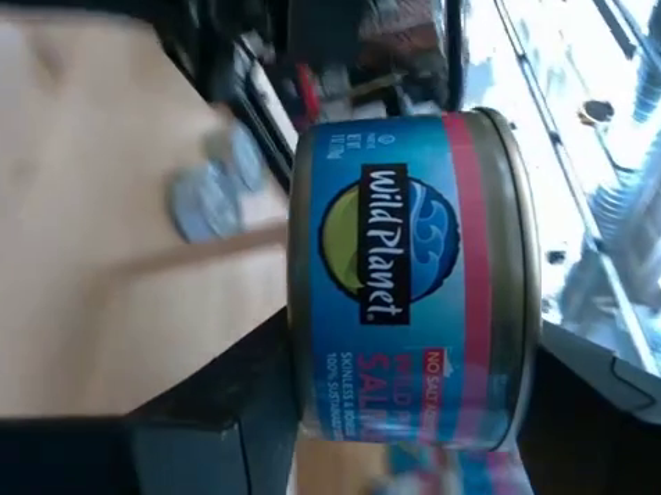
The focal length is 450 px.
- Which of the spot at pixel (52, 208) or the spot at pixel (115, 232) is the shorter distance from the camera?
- The spot at pixel (52, 208).
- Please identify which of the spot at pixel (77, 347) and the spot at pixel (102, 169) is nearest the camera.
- The spot at pixel (77, 347).
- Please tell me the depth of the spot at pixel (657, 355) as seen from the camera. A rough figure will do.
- 3.35 metres.
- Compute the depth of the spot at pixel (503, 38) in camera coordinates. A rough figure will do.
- 4.17 metres.
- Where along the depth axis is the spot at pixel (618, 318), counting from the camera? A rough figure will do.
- 3.80 metres.
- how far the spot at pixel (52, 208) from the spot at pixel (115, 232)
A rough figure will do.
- 0.06 metres.
